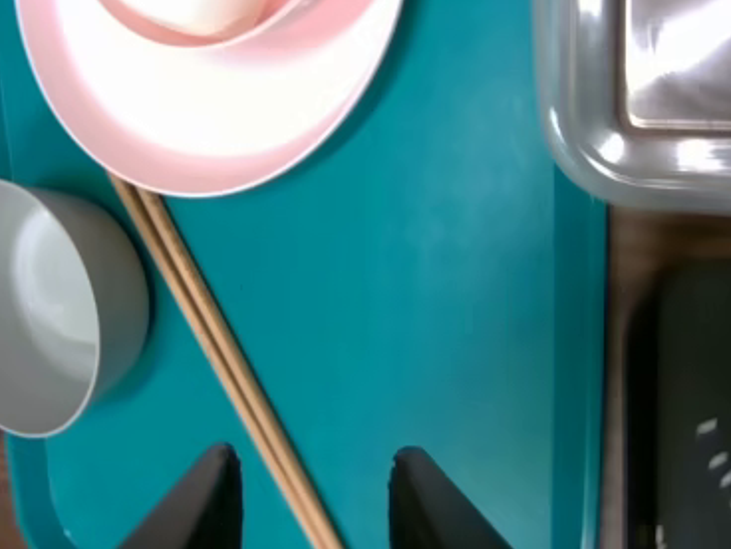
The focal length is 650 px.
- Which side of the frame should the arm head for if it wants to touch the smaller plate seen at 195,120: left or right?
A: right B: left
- B
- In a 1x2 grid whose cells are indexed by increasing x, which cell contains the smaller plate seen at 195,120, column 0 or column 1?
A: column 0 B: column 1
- A
